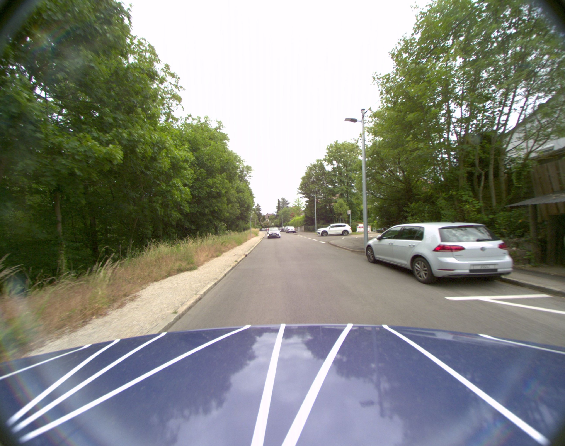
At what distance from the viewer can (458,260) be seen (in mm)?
4119

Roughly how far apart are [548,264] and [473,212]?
235 centimetres

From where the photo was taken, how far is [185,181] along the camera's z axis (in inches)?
404

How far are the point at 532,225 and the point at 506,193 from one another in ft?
7.45

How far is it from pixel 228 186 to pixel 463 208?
14.2 m

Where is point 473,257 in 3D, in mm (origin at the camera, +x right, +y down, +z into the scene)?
(3910, 672, 4086)

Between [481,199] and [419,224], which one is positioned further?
[419,224]

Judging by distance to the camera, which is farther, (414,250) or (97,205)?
(97,205)

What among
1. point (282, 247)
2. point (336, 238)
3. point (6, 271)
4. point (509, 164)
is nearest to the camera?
point (6, 271)

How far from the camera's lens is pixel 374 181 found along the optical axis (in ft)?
45.2

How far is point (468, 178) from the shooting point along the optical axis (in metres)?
8.37

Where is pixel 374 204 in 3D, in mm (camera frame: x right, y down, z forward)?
(7289, -1692, 15936)

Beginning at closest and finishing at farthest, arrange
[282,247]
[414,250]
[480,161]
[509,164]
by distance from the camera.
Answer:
[414,250]
[509,164]
[480,161]
[282,247]

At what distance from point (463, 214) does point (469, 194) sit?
0.85m

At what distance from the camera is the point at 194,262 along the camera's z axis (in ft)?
25.9

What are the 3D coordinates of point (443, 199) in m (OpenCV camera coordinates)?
(6.84, -1.10, 8.47)

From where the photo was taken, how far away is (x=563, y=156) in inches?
242

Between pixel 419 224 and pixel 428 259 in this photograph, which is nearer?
pixel 428 259

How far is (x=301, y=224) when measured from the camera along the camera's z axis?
4796 centimetres

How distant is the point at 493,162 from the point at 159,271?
12257mm

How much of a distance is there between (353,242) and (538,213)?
10.4m

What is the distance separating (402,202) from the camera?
13.0 meters

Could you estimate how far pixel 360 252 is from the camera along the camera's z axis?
1001 cm
